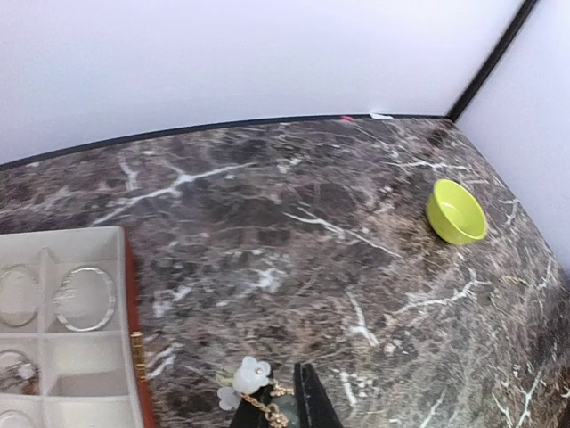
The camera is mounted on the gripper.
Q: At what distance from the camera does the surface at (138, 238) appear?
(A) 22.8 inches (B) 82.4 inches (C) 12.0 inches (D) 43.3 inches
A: (C) 12.0 inches
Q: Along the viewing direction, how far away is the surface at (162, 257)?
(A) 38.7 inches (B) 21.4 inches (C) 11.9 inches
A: (C) 11.9 inches
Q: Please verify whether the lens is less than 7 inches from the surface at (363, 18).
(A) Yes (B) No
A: (B) No
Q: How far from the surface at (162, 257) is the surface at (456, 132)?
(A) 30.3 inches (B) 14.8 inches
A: (A) 30.3 inches
